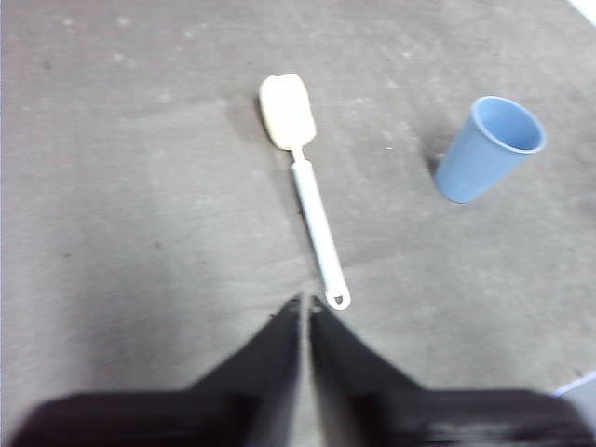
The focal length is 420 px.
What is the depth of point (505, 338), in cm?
42.9
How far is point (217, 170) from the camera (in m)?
0.449
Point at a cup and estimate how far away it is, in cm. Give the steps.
Position in the image: (489, 143)
Endpoints: (465, 123), (503, 176)
Size in the image = √((503 − 465)² + (176 − 123)²) = 65 px
Actual size ≈ 7.1 cm
Distance from the camera = focal length × actual size ÷ size in the image = 420 × 7.1 ÷ 65 = 45.9 cm
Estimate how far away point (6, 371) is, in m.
0.303
